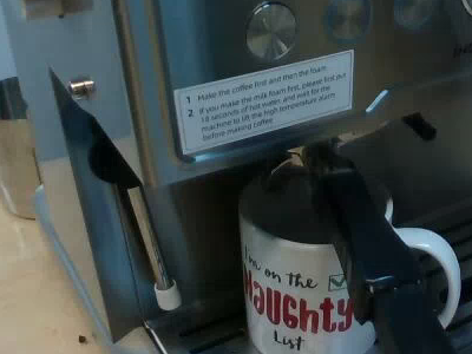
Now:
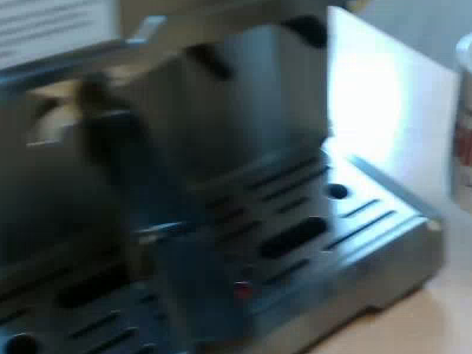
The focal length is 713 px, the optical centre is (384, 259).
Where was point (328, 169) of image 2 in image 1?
out of view
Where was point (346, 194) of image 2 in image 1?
out of view
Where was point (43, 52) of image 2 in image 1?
[296, 120]
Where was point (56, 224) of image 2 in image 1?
hidden
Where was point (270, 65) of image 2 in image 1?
[464, 123]
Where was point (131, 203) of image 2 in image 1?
[356, 254]
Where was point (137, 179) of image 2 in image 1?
[360, 232]
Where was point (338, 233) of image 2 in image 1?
out of view
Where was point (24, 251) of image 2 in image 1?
[238, 284]
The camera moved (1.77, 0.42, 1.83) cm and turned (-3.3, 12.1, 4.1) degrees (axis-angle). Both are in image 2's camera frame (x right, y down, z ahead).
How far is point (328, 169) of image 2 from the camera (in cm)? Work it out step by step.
Same point in image 1: out of view, so can't triangulate
Estimated depth ≈ 51.4 cm
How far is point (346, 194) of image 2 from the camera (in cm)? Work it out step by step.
Same point in image 1: out of view, so can't triangulate
Estimated depth ≈ 50.4 cm
